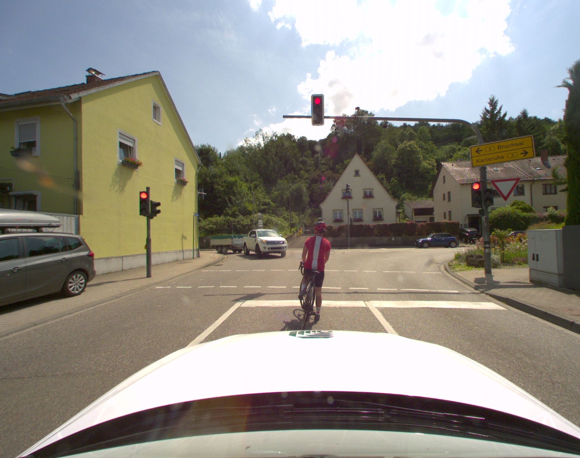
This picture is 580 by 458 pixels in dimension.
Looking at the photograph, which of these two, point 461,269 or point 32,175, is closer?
point 461,269

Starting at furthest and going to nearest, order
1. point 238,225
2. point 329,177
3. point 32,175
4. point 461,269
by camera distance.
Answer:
point 329,177 → point 238,225 → point 32,175 → point 461,269

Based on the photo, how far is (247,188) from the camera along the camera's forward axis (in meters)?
45.8

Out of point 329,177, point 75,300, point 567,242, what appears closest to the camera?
point 567,242

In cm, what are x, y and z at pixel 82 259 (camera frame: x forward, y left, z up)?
(748, 549, -80)

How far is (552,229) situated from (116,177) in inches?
574

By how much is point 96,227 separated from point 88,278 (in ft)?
11.3

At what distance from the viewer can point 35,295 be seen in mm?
6328

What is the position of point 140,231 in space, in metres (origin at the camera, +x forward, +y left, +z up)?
(12.68, 6.78, -0.11)

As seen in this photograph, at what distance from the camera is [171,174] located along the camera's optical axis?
1522 centimetres

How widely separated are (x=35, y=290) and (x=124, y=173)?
6809 millimetres

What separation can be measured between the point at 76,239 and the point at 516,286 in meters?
11.4

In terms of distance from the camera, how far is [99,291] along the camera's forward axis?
7.64 metres

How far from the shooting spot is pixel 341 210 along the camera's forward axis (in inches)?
1371

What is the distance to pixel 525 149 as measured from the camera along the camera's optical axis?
8142 mm

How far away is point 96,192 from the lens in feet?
34.4

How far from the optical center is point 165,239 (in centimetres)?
1449

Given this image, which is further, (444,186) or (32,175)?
(444,186)

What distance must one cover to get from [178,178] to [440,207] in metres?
37.5

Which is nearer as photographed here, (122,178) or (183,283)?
(183,283)

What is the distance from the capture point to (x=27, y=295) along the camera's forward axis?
612 cm

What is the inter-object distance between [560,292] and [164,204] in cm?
1559

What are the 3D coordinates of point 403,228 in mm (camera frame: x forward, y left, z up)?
(27941, -12272, 104)
